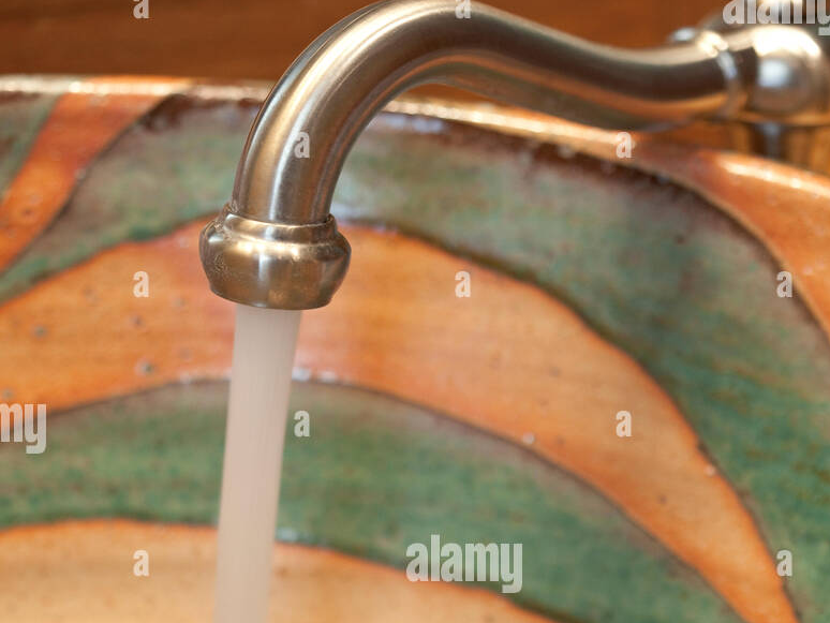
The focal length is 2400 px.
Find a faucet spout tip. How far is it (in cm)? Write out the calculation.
Position in the image: (273, 262)
Edge pixels: (201, 252), (346, 269)
Apparent size = √((346 − 201)² + (269 − 252)²) = 146 px
True size ≈ 2.9 cm
Depth = focal length × true size / apparent size = 2400 × 2.9 / 146 = 47.7 cm
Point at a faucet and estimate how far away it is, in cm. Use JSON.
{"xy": [534, 72], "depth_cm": 53.3}
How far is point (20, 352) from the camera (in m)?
0.623
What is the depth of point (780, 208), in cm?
56.5
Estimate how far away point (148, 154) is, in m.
0.619
